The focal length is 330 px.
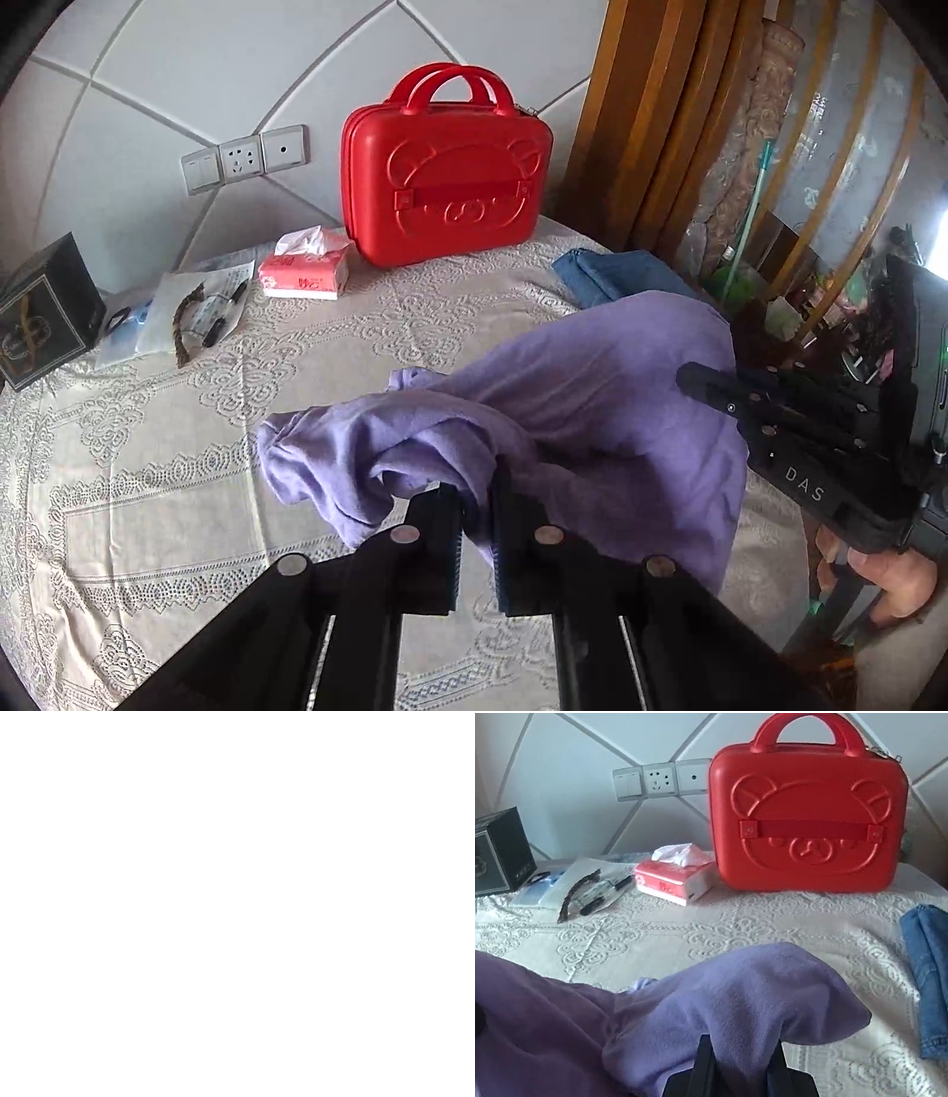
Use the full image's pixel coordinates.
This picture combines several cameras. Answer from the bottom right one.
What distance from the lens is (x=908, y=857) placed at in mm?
712

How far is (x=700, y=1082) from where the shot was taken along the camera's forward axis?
0.251 feet

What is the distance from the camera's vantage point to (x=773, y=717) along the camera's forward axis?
408mm

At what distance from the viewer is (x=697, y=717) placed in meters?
0.67

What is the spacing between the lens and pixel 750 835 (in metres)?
0.47

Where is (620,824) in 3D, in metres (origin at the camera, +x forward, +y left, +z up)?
(0.863, 0.247, 0.225)

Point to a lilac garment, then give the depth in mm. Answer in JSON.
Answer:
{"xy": [748, 999], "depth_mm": 98}

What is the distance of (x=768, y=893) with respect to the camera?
550 millimetres

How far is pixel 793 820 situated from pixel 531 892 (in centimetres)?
57.6

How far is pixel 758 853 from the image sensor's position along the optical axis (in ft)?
1.60

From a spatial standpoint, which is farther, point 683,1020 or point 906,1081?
point 906,1081

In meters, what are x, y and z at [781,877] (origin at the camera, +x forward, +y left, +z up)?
(0.506, -0.108, 0.045)

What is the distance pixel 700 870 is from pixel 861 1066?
37.8 cm

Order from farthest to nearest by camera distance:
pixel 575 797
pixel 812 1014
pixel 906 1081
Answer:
pixel 575 797 → pixel 906 1081 → pixel 812 1014

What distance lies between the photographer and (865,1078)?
0.880ft

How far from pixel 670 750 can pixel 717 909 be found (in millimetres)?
442

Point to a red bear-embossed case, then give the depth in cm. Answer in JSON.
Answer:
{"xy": [807, 827], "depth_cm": 45.2}

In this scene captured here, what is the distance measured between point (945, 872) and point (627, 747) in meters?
0.87

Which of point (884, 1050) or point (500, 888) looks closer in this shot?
point (884, 1050)
